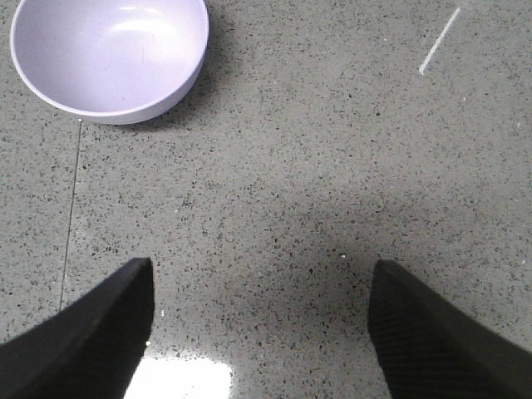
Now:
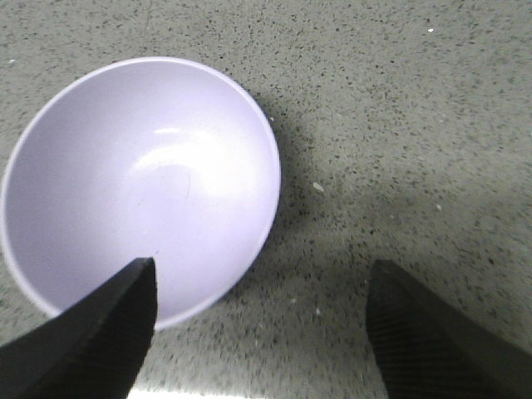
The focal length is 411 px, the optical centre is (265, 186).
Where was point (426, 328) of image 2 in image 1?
on the gripper
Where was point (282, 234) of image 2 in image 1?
[214, 87]
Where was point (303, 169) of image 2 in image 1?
[227, 44]
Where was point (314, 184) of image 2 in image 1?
[235, 53]
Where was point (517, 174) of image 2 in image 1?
[369, 41]
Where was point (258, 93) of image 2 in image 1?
out of view
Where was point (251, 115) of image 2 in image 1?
out of view
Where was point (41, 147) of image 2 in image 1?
[33, 16]
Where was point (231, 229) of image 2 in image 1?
[177, 76]
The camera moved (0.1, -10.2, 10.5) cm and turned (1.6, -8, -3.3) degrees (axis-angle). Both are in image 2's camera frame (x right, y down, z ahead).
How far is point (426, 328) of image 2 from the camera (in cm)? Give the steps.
Same point in image 1: it moves with the camera, so can't triangulate
Estimated depth ≈ 8.6 cm
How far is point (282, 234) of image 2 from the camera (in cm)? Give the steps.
Same point in image 1: (214, 87)
Lens distortion: small
With the camera's turn undone = (214, 87) rotated by (-1.6, 8, 3.3) degrees = (277, 99)
Shift in y = 99 - 234 = -135 px
Pixels from centre = 99 - 186 = -87 px
Depth = (focal length · move down - pixels from centre · move ahead) / shift = (411 · (-10.2) - (-87) · 10.5) / (-135) = (-4192.2 - (-913.5)) / (-135) = -3278.7 / (-135) = 24.3 cm
